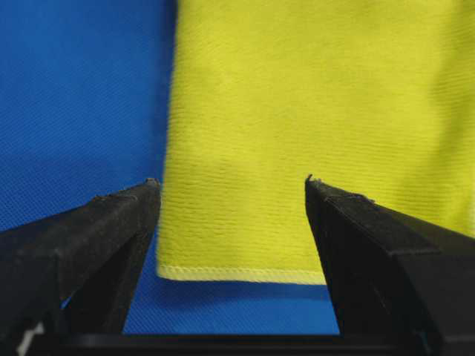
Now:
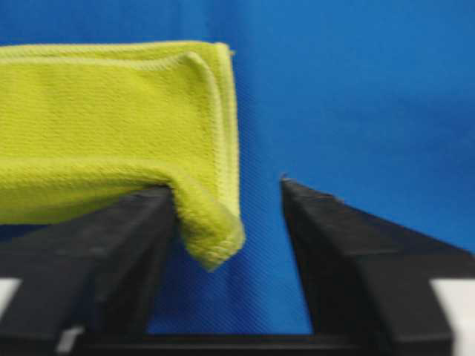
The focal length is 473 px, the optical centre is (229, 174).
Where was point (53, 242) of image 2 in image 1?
on the gripper
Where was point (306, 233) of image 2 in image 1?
on the gripper
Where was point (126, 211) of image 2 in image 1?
on the gripper
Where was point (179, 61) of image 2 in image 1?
out of view
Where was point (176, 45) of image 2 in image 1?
out of view
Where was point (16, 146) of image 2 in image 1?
out of view
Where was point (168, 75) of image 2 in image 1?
out of view
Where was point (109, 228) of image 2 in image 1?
on the gripper
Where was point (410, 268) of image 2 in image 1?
on the gripper
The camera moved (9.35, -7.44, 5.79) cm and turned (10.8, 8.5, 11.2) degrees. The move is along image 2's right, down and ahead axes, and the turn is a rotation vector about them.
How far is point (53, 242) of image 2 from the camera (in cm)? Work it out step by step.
Match in image 1: it moves with the camera, so can't triangulate
Depth ≈ 8.7 cm
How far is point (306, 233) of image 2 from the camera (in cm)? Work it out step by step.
Match in image 1: it moves with the camera, so can't triangulate
Depth ≈ 11.4 cm
